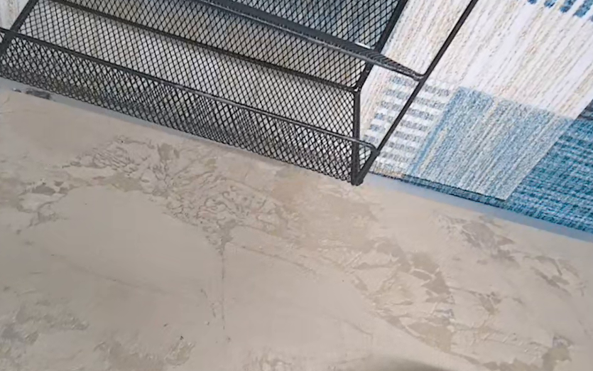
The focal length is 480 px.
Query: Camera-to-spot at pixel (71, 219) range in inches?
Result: The camera is 15.6 inches from the spot at pixel (71, 219).
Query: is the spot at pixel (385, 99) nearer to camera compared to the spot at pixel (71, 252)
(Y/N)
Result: N.
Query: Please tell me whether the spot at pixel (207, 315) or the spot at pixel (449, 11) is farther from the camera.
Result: I think the spot at pixel (449, 11).
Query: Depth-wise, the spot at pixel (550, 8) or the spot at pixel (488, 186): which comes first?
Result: The spot at pixel (550, 8) is closest.
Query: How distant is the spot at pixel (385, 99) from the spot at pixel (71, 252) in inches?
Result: It comes to 13.9 inches.
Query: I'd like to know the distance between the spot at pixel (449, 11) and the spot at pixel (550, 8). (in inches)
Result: It comes to 3.3 inches.
